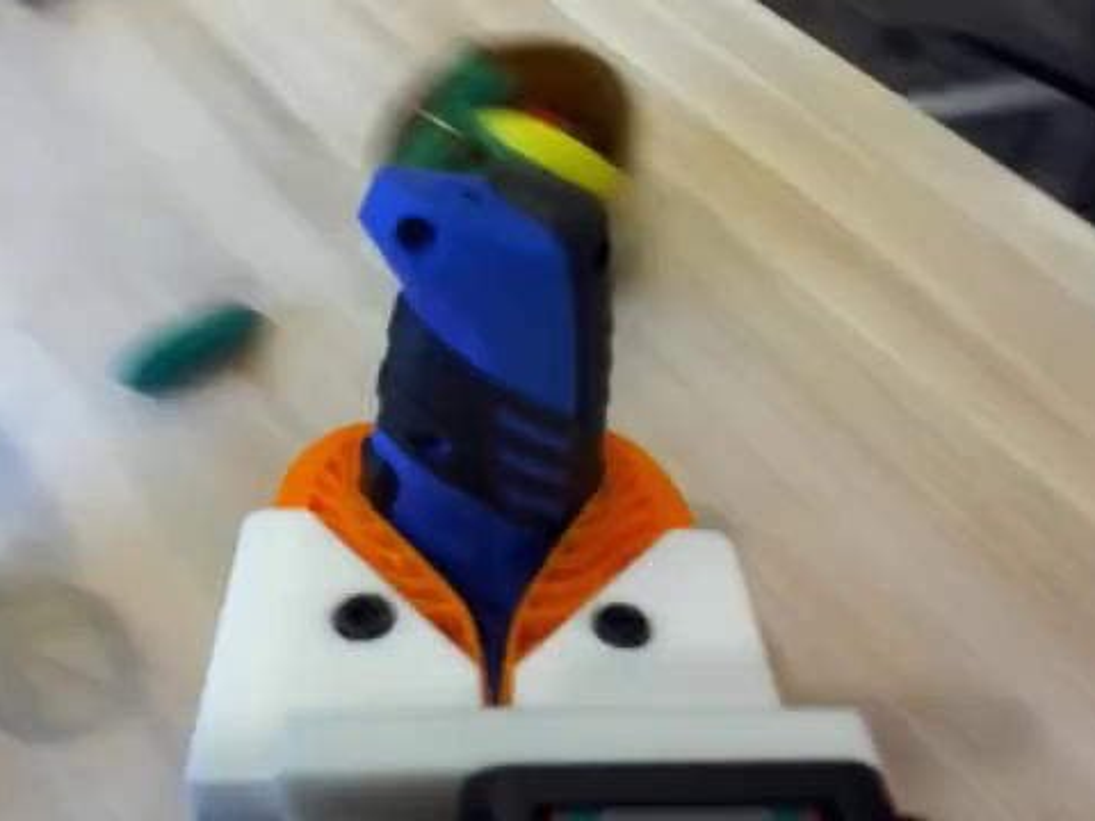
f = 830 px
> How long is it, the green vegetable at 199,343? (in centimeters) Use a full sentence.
Along its longest axis, the green vegetable at 199,343 measures 9.1 cm.
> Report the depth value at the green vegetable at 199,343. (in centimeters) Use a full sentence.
The green vegetable at 199,343 lies at roughly 50.8 cm from the camera.
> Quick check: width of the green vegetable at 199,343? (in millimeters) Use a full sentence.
The green vegetable at 199,343 has a width of 36 mm.
